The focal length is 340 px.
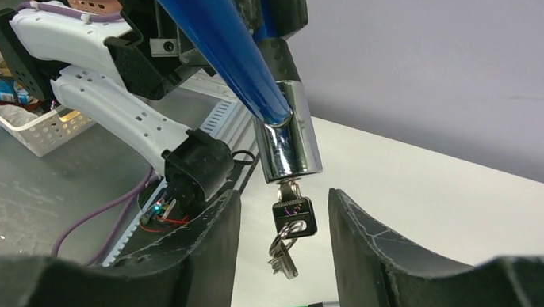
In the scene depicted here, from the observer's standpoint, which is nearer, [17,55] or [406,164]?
[17,55]

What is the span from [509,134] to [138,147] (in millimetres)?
646

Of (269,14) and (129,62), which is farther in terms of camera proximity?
(129,62)

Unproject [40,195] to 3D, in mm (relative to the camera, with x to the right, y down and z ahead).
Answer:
(-371, 67, 565)

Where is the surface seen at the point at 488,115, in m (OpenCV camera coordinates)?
(0.399, -0.071, 0.611)

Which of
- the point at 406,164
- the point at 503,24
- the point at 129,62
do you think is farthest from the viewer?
the point at 406,164

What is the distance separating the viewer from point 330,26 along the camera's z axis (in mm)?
603

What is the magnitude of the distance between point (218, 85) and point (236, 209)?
66.1 cm

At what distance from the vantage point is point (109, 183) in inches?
23.02

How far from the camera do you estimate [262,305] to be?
0.467 metres

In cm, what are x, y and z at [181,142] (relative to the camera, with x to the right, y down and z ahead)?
(-11.8, -1.4, 45.6)

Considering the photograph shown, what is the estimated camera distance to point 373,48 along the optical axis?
603 millimetres

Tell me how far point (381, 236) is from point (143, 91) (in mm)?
316

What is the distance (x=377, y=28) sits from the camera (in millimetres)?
574

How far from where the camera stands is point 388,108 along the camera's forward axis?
2.231 feet

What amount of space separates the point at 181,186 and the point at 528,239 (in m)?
0.564

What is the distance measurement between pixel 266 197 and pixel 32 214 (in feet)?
1.183

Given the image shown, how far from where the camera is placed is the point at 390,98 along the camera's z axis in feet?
2.172

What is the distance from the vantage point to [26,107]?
65.7 cm

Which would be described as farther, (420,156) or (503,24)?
(420,156)

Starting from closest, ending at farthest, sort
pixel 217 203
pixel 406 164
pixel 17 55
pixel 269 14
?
pixel 217 203
pixel 269 14
pixel 17 55
pixel 406 164

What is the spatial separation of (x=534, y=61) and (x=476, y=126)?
154 millimetres

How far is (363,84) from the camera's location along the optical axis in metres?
0.662
